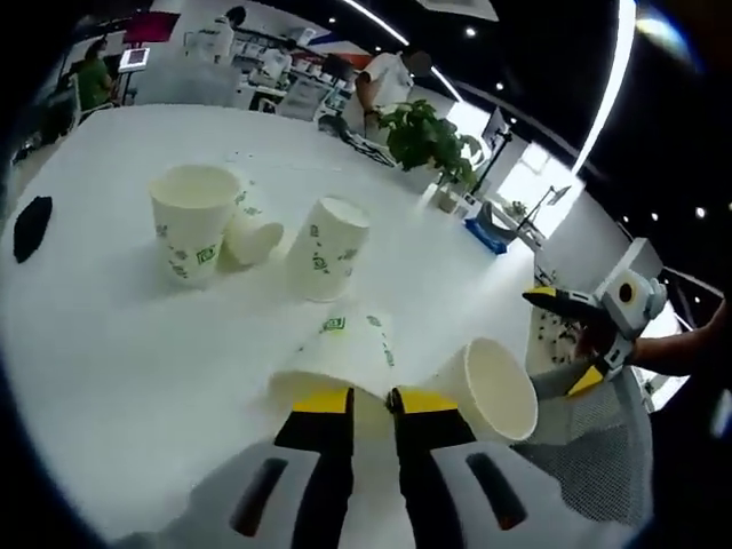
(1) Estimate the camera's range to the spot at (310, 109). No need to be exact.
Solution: 1.97m
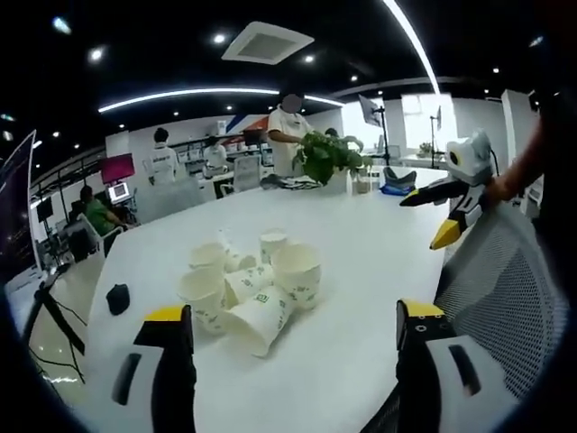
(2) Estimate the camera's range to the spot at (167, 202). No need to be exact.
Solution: 1.05m
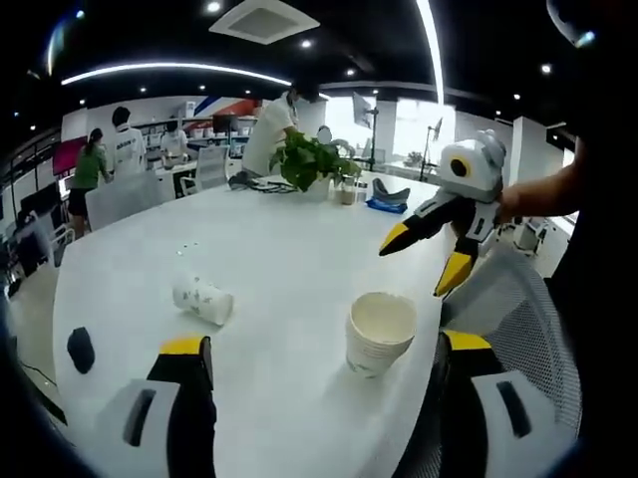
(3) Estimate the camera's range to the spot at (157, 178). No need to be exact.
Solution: 0.82m
